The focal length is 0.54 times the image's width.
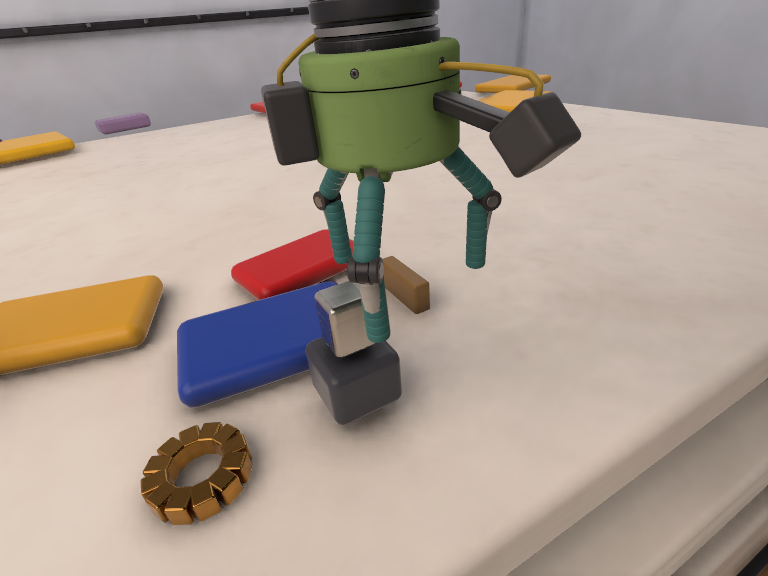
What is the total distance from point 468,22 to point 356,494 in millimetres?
2673

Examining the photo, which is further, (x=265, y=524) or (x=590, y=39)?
(x=590, y=39)

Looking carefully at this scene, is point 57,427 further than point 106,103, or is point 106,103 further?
point 106,103

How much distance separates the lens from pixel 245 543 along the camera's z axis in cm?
27.3

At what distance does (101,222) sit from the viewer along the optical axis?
2.618 ft

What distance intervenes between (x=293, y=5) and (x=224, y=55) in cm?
38.7

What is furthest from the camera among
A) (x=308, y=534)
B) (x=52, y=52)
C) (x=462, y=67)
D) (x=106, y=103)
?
(x=106, y=103)

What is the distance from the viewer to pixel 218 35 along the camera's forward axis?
1834mm

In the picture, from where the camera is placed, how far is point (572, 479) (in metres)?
0.294

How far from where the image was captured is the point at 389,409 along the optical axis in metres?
0.358

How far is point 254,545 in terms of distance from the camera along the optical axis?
272 mm

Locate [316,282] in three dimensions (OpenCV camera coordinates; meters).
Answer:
(-0.084, -0.007, 0.532)

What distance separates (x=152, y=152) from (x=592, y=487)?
4.575 feet

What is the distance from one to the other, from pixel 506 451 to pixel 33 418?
0.408 meters

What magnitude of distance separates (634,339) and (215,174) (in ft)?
3.072

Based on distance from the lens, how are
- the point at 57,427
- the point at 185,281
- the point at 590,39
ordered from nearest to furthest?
the point at 57,427
the point at 185,281
the point at 590,39

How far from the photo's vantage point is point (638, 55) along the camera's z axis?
2.046m

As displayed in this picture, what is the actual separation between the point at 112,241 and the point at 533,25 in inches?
104.03

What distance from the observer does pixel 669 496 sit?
0.388m

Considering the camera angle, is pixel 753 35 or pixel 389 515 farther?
pixel 753 35

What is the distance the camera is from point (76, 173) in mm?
1132

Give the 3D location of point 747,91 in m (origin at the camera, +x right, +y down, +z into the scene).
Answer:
(1.467, -0.793, 1.731)

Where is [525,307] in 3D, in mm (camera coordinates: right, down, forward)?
(153, 21, 465)
